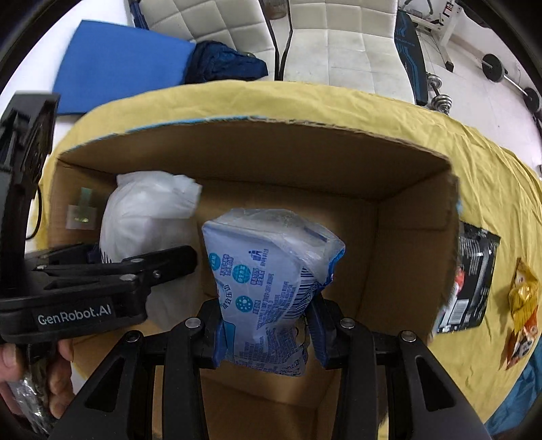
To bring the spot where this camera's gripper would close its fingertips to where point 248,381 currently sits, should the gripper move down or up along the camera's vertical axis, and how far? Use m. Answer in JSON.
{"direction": "down", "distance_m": 0.143}

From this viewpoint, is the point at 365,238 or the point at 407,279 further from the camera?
the point at 365,238

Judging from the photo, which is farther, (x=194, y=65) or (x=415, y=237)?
(x=194, y=65)

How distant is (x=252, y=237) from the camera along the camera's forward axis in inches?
2.93

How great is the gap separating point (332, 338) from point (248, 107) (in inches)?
8.04

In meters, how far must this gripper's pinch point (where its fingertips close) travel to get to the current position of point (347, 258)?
0.078

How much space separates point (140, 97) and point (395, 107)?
342 mm

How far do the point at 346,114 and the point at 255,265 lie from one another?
16.7 cm

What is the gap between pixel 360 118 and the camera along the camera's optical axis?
0.527 ft

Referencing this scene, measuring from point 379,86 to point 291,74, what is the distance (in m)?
0.262

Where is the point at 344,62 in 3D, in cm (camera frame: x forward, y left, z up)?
(46.0, -23.2, 51.6)

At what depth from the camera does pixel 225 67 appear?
0.471 m

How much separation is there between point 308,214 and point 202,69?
0.595m

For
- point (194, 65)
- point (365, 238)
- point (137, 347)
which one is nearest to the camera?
point (137, 347)

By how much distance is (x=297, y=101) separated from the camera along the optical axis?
0.174 m

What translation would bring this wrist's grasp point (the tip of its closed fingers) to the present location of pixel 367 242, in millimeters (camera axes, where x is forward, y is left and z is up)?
(37, -83, 25)

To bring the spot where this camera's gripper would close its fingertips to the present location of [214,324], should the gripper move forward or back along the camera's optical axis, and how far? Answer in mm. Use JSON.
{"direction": "back", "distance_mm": 52}

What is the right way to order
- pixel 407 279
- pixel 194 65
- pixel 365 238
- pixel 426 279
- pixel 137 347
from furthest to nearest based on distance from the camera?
pixel 194 65 → pixel 365 238 → pixel 407 279 → pixel 426 279 → pixel 137 347

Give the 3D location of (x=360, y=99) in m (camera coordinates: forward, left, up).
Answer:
(0.166, -0.092, 0.131)

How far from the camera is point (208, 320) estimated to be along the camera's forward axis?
80 millimetres

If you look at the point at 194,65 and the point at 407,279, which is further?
the point at 194,65

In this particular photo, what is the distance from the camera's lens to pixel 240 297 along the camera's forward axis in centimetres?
7.7

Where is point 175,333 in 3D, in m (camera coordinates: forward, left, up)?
(0.067, 0.036, -0.040)

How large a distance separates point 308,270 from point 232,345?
52 mm

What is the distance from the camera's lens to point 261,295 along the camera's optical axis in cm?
7.6

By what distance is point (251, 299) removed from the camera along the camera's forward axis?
7.7cm

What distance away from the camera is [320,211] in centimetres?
17.2
